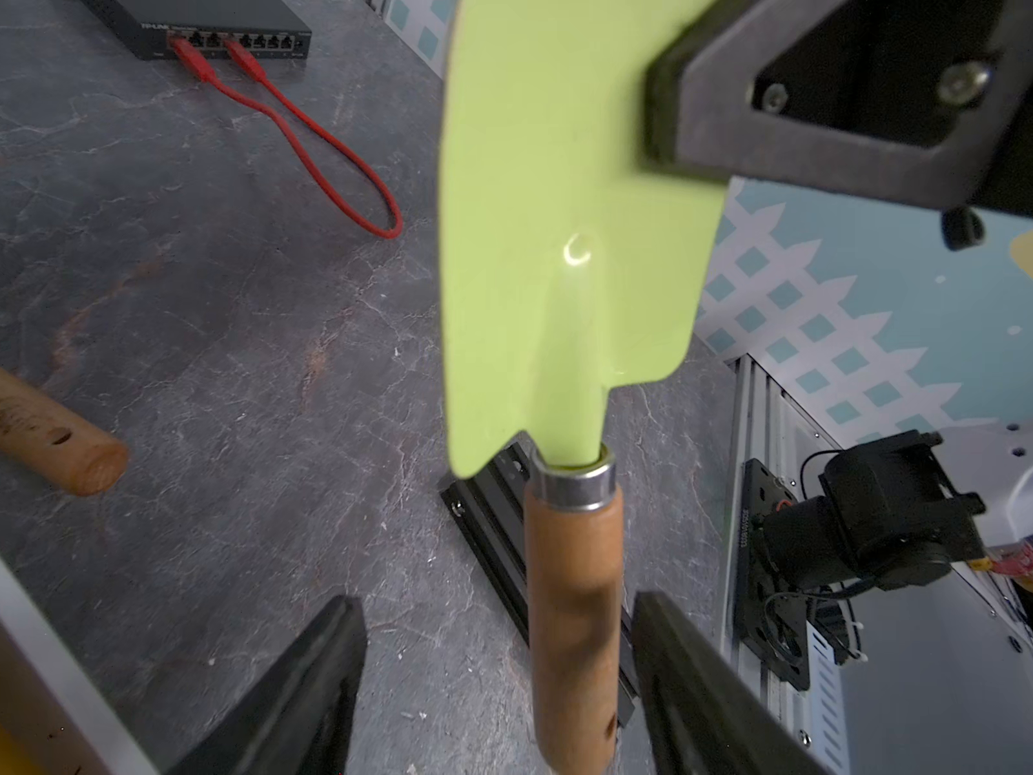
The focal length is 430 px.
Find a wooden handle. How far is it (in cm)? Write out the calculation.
Pixel: (574, 604)
Edge pixels: (529, 629), (620, 629)
Apparent span = 620 − 529 = 91 px
Actual span ≈ 2.0 cm
Distance = focal length × actual span ÷ apparent span = 430 × 2.0 ÷ 91 = 9.5 cm
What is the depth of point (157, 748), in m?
0.154
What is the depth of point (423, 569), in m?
0.235
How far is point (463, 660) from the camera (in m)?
0.222
